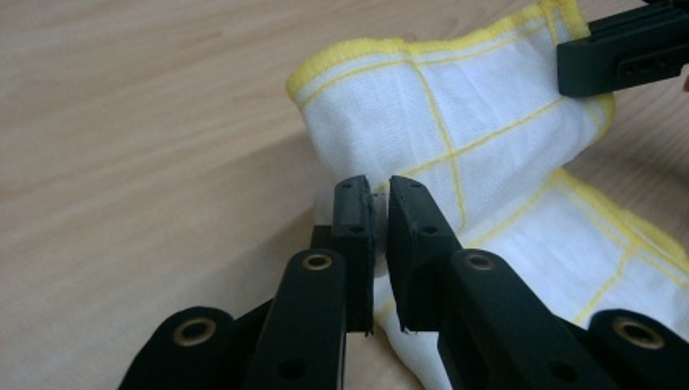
Q1. which one is more distant the surface at (353,95) or the surface at (418,260)
A) the surface at (353,95)
B) the surface at (418,260)
A1. A) the surface at (353,95)

Q2. Determine the additional camera distance of the surface at (632,132) over the surface at (257,190).
A) 6.4 cm
B) 4.0 cm
A2. A) 6.4 cm

Q3. Roughly how far is the surface at (353,95) from the surface at (129,150) in the actual scene?
A) 12.0 cm
B) 20.0 cm
A3. A) 12.0 cm

Q4. Can you measure the surface at (418,260) to the surface at (551,60)?
A) 11.4 cm
B) 6.9 cm
A4. A) 11.4 cm

Q5. How far is the surface at (551,60) from where the picture was taken?
A) 13.9 cm
B) 8.3 cm
A5. A) 13.9 cm

Q6. Give me the depth of the surface at (550,75).
A) 7.2 cm
B) 27.2 cm
C) 14.0 cm
D) 52.9 cm
A6. C) 14.0 cm

